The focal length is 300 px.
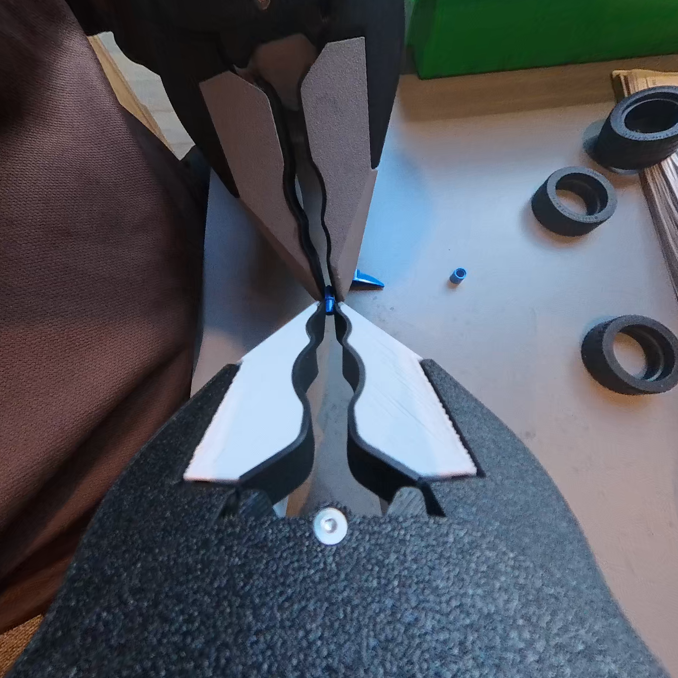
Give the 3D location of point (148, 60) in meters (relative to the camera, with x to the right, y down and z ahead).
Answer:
(-0.133, -0.195, 0.204)

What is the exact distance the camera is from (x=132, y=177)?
15.2 centimetres

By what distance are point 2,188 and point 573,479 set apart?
0.906 ft

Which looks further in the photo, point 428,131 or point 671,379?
point 428,131

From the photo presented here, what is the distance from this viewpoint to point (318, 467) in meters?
0.158

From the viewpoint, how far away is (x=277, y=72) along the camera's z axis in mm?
120

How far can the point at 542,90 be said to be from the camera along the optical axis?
0.734 feet

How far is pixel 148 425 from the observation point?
148mm

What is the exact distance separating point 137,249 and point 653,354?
0.282 meters

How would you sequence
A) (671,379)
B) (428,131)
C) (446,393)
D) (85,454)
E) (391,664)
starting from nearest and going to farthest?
(391,664) → (446,393) → (85,454) → (671,379) → (428,131)

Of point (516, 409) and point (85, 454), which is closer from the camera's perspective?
point (85, 454)

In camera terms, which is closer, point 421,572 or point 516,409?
point 421,572

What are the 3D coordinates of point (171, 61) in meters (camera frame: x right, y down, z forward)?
(-0.062, -0.103, 0.108)

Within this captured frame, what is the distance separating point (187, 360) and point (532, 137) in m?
0.277

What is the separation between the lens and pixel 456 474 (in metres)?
0.065

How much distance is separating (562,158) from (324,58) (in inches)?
7.59

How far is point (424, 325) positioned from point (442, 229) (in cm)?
6.8

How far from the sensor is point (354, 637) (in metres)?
0.040

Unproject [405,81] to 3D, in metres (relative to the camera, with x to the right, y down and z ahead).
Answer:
(0.051, -0.197, 0.227)

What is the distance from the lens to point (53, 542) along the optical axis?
0.126 m

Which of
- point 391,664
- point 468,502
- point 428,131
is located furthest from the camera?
point 428,131

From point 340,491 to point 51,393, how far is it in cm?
13.1

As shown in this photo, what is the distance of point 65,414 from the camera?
112 millimetres
